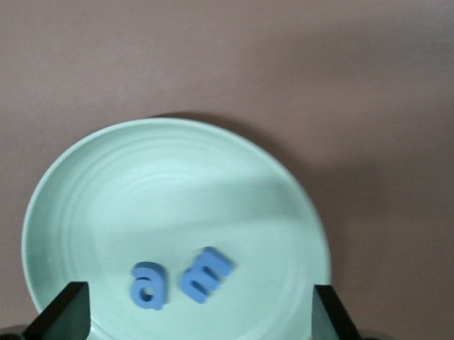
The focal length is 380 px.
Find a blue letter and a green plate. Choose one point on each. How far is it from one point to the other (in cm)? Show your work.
Blue letter: pixel (147, 288), depth ~ 27.0 cm
Green plate: pixel (147, 190), depth ~ 25.4 cm
Difference across the image ~ 7.2 cm
Depth difference = 27.0 - 25.4 = 1.6 cm
Total distance = sqrt(difference across the image**2 + depth difference**2) = sqrt(7.2**2 + 1.6**2) = 7.4 cm
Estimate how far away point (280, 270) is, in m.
0.255
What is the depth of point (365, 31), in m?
0.222
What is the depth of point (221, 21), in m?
0.229
